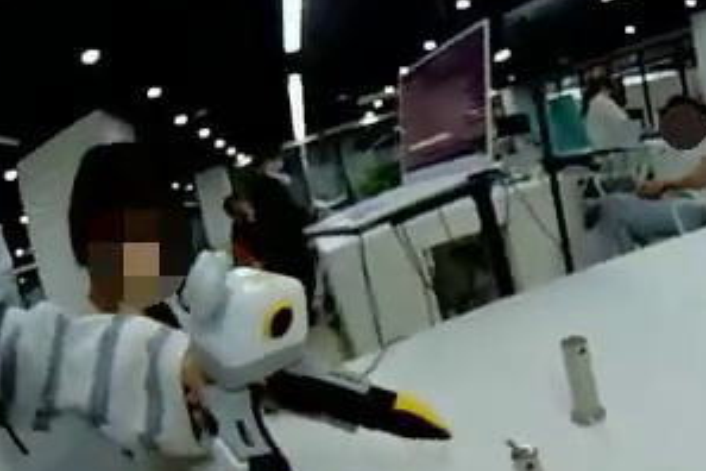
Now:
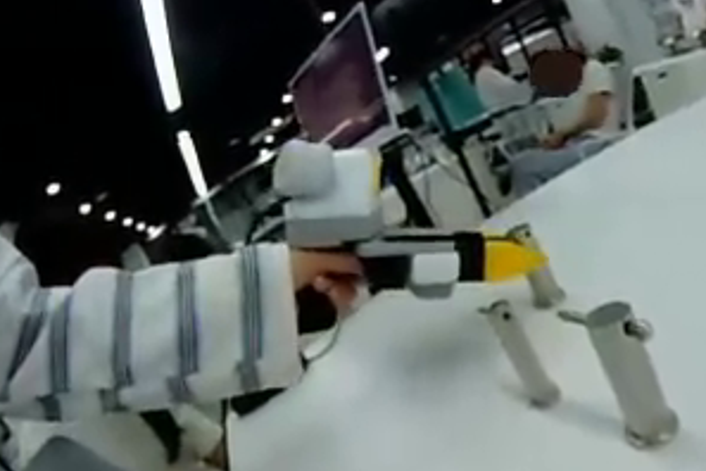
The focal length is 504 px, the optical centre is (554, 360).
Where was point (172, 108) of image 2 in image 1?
[289, 49]
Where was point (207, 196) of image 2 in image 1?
[304, 141]
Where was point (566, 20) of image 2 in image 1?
[692, 66]
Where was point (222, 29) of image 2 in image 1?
out of view
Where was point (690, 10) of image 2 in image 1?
out of view
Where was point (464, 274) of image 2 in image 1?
moved
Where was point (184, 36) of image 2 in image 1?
out of view
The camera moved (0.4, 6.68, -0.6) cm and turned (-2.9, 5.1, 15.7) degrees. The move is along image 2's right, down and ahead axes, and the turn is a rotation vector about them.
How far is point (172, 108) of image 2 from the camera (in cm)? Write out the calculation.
Same point in image 1: (289, 49)
Lens distortion: too large to triangulate
Depth ≈ 316.1 cm
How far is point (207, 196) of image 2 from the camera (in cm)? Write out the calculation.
Same point in image 1: (304, 141)
Lens distortion: too large to triangulate
Depth ≈ 435.8 cm
